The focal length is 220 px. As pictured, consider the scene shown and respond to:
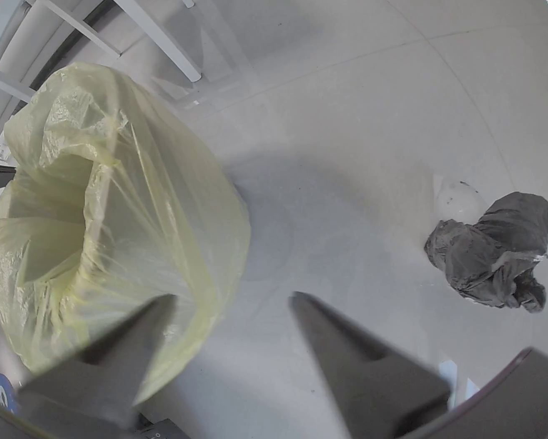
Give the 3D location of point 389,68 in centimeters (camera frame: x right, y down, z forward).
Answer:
(19.6, -22.8, 27.9)

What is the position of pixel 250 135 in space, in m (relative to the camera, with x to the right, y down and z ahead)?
(-0.034, -0.134, 0.327)

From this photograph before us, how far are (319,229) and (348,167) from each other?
0.300ft

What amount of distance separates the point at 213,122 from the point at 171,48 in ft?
0.55

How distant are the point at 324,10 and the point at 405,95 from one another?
0.26 m

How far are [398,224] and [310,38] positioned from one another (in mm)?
351

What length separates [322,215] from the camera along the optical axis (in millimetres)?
287

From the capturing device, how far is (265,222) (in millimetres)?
306

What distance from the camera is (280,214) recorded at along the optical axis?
30.2 centimetres

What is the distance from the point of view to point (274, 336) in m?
0.28

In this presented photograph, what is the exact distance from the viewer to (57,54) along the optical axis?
2.385ft

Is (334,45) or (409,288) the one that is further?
(334,45)

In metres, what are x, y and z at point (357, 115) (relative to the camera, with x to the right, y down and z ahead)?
(0.127, -0.145, 0.287)

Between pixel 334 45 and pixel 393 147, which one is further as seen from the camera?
pixel 334 45

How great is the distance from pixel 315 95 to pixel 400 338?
355 mm

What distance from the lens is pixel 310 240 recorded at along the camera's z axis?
0.29 metres

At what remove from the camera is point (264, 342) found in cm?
28.4

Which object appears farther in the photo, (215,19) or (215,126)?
(215,19)

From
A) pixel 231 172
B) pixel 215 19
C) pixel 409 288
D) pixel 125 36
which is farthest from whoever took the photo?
pixel 125 36

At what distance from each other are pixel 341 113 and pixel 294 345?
12.81 inches

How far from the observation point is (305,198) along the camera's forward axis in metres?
0.29

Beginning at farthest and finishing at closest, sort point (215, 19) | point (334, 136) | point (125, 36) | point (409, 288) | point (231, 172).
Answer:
point (125, 36), point (215, 19), point (231, 172), point (334, 136), point (409, 288)

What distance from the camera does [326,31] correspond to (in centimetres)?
31.2
